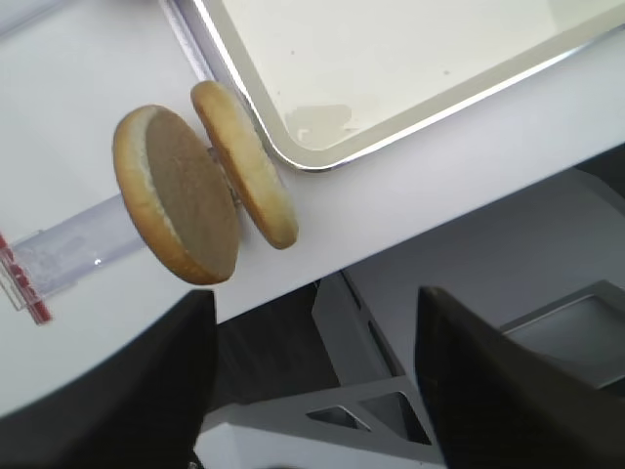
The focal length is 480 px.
1. Quick one: depth of pixel x=444, y=387? No need to be exact. Tell me briefly.
The depth at pixel x=444, y=387 is 0.10 m.
2. Quick one: depth of pixel x=65, y=110? No need to be exact. Tell me briefly.
The depth at pixel x=65, y=110 is 0.28 m.
3. Quick one: depth of pixel x=420, y=91? No need to be exact. Tell me briefly.
The depth at pixel x=420, y=91 is 0.27 m.
